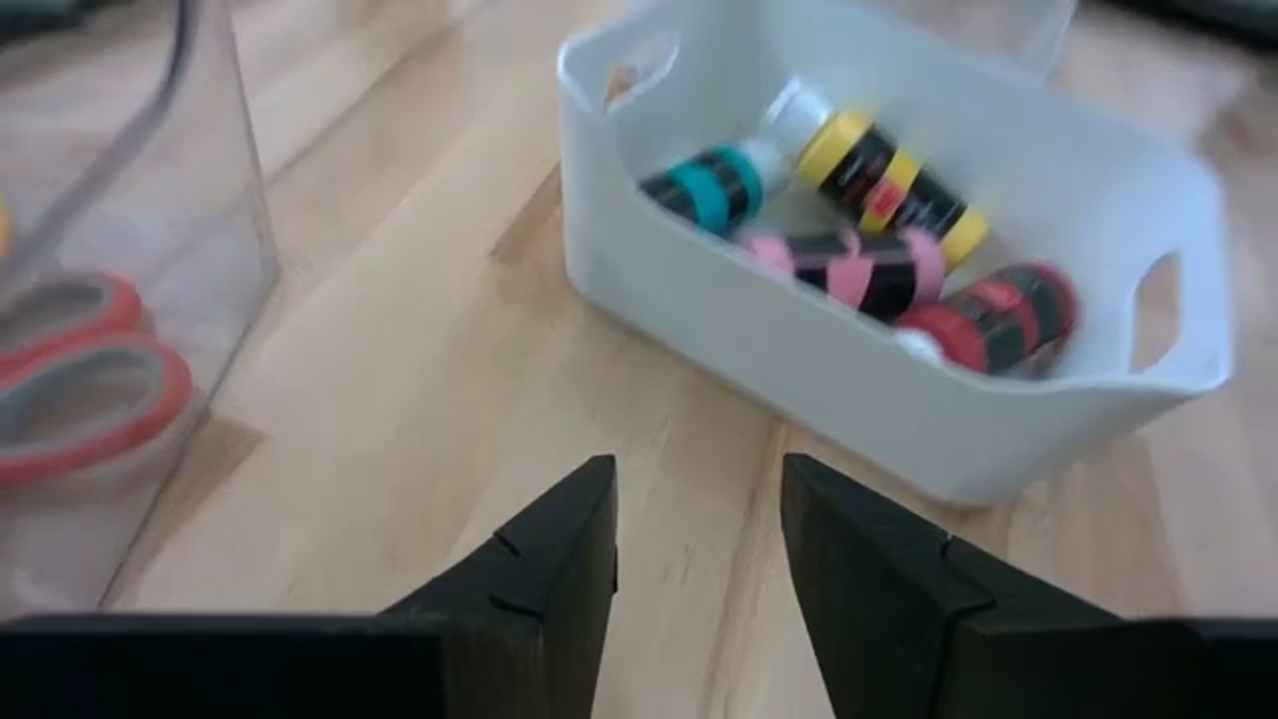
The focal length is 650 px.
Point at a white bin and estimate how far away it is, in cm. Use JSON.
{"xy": [1099, 200], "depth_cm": 23.8}
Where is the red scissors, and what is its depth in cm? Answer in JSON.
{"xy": [72, 338], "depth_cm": 18.1}
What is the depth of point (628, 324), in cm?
23.6
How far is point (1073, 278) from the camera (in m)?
0.247
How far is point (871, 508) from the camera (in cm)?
8.4
